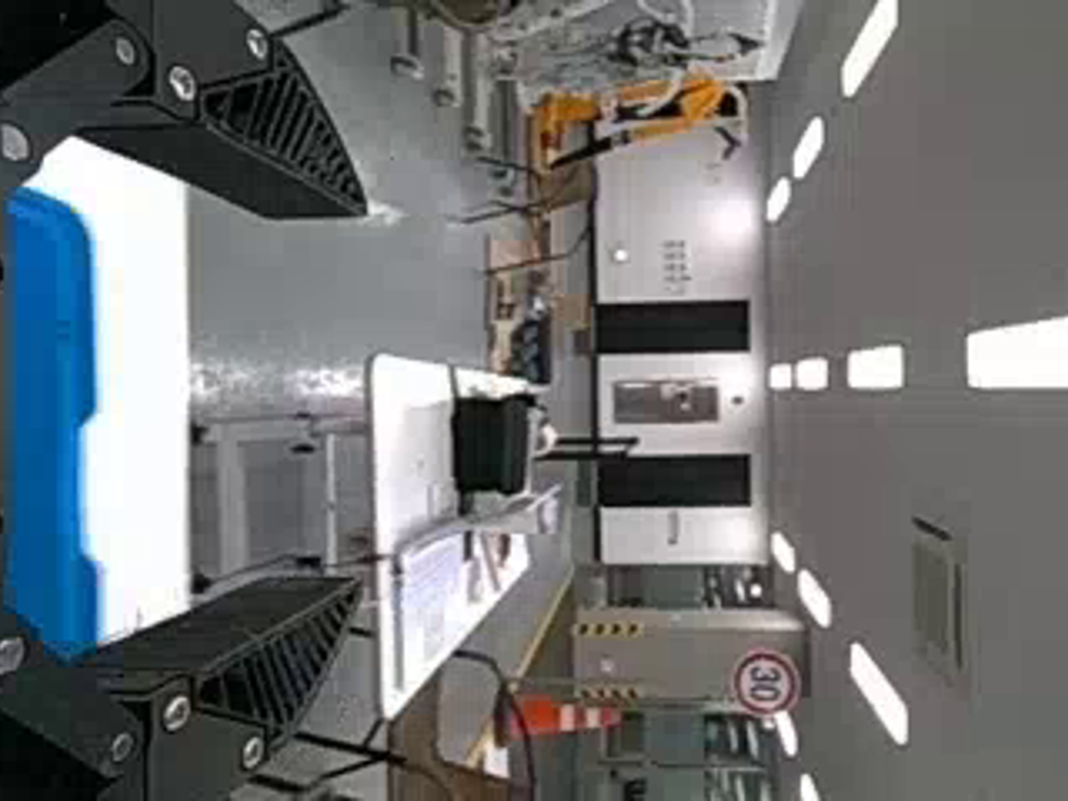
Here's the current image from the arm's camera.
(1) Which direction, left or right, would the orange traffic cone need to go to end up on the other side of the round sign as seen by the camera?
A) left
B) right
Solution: B
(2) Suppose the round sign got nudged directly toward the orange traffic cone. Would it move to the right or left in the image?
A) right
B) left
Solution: B
